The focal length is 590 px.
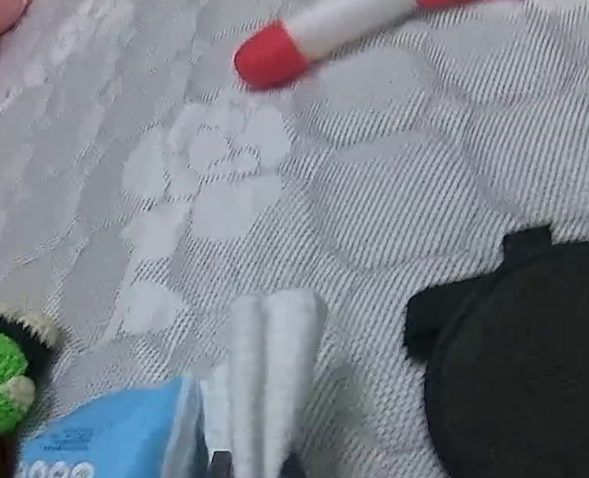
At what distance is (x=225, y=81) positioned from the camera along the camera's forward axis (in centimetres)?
35.1

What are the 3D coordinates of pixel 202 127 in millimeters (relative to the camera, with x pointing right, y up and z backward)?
(-51, 64, -329)

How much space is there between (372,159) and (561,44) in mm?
116

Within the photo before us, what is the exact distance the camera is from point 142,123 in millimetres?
363

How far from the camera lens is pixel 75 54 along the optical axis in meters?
0.481

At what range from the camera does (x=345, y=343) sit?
21.7 cm

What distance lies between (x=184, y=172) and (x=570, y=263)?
0.205 m

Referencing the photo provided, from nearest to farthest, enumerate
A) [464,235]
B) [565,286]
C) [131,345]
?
[565,286]
[464,235]
[131,345]

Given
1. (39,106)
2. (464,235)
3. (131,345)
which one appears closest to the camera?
(464,235)

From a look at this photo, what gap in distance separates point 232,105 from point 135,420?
0.685ft

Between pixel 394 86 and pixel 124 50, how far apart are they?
25.2 centimetres

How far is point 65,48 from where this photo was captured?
500 millimetres

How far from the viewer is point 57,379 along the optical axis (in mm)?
265

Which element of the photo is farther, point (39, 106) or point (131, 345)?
point (39, 106)

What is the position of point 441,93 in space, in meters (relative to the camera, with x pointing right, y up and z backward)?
(0.071, 0.072, -0.273)

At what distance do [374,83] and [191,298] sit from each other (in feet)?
0.469

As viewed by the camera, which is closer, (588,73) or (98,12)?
(588,73)

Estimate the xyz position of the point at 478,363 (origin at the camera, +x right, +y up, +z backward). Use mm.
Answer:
(57, -37, -172)

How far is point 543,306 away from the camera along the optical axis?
17.3 centimetres

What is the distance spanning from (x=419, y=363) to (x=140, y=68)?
12.20 inches

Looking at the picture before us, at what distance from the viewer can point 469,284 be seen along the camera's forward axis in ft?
0.638

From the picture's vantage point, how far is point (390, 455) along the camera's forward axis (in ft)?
0.606

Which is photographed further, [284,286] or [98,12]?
[98,12]
